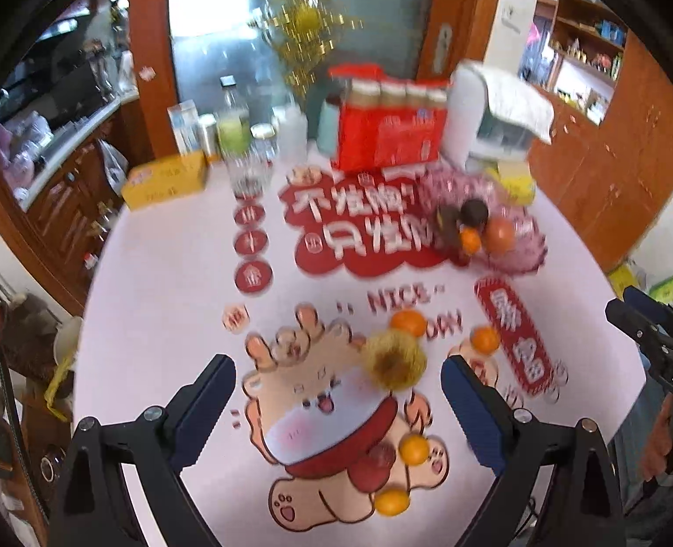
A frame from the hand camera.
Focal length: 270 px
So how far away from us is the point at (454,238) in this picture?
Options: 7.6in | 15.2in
15.2in
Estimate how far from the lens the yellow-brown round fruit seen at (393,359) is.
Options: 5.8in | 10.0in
10.0in
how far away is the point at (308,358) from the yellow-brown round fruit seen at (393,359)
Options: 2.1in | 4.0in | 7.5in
4.0in
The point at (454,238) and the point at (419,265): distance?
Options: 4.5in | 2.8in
2.8in
